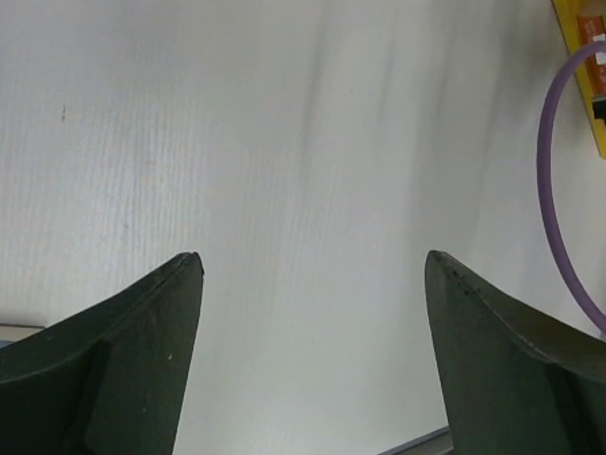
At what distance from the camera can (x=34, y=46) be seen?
23.8cm

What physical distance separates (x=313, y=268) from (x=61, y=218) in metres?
0.176

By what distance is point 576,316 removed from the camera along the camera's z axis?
69.3 cm

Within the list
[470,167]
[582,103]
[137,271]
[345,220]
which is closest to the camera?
[137,271]

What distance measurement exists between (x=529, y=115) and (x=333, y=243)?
263 mm

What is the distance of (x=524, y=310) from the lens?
9.9cm

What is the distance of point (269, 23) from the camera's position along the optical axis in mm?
309

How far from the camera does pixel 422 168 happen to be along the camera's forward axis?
1.404ft

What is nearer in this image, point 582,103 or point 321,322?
point 321,322

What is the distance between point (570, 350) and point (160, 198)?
25.0cm

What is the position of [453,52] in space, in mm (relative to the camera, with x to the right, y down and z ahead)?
(122, -141, 416)

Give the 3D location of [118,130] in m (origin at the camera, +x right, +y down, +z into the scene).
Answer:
(-0.096, -0.050, 0.272)

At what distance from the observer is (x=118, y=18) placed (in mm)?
257

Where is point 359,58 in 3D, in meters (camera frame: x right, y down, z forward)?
(0.039, -0.116, 0.358)

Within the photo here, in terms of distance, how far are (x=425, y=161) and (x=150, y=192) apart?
23.1cm

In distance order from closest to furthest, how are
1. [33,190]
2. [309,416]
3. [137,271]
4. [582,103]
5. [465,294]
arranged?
[465,294] → [33,190] → [137,271] → [309,416] → [582,103]

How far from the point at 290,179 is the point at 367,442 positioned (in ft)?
0.860

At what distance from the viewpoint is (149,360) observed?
0.107m

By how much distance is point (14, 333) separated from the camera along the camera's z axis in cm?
25.8

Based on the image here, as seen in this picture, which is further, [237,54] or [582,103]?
[582,103]

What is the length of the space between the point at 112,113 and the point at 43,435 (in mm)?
227

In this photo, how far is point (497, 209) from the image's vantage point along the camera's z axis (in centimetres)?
51.1

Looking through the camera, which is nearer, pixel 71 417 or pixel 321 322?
pixel 71 417
